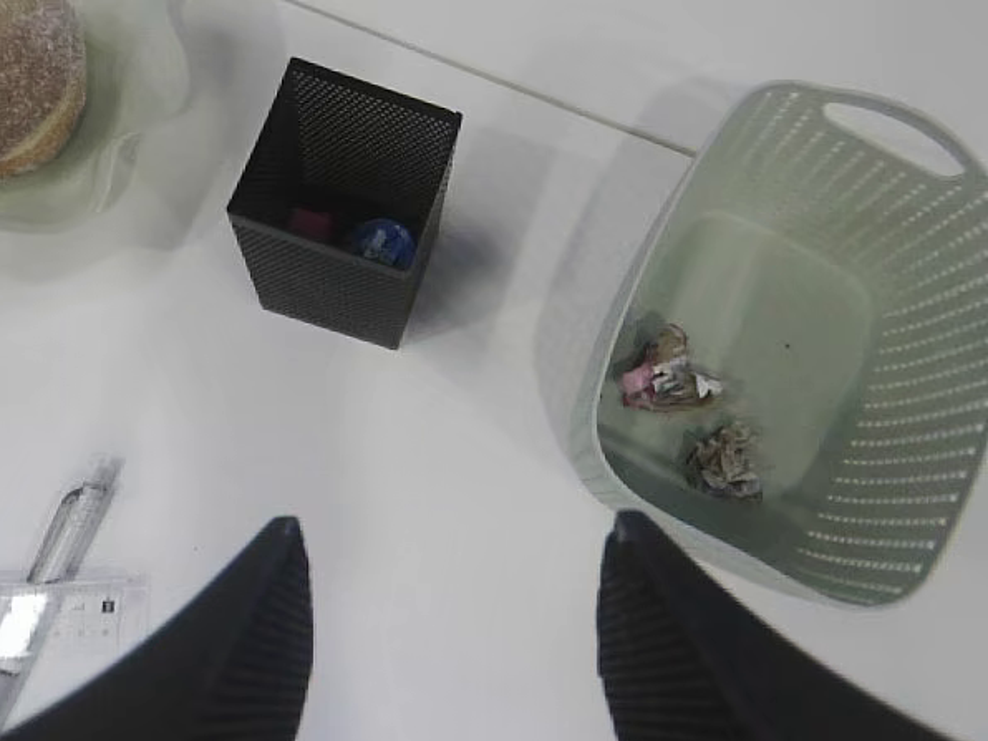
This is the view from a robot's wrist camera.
<question>How far left or right of the fingertips is the basket at (348, 148)? I need it in meters.</question>
<answer>The lateral move that lines the hand up with the basket at (348, 148) is 0.041 m left.</answer>
<question>Along the approach direction, how far is the basket at (348, 148) past the fingertips? I need it in meters.</question>
<answer>Looking down the gripper's axis, the fingertips are behind the basket at (348, 148) by 0.275 m.</answer>
<question>In the end effector's frame, where vertically is the basket at (348, 148) compared with the gripper's line of pointing? I need it in meters.</question>
<answer>To line the gripper up with the basket at (348, 148) in its own frame, it must move 0.011 m up.</answer>
